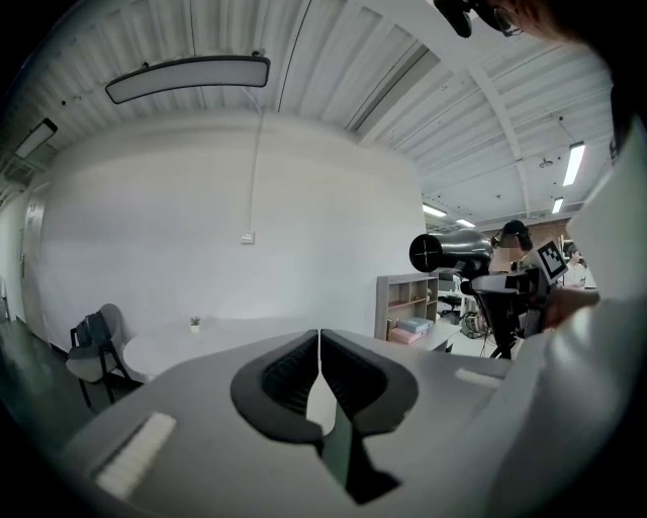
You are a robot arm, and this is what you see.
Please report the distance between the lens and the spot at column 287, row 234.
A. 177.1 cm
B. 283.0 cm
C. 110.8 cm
C. 110.8 cm
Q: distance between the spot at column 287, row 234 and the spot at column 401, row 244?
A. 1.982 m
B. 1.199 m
B. 1.199 m
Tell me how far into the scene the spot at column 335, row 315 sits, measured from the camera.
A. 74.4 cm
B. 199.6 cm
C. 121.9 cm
C. 121.9 cm
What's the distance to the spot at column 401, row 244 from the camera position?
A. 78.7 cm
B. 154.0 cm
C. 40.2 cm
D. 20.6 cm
B. 154.0 cm
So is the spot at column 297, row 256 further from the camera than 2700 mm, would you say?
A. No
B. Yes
A. No
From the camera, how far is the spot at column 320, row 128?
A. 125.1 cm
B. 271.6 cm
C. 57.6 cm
A. 125.1 cm
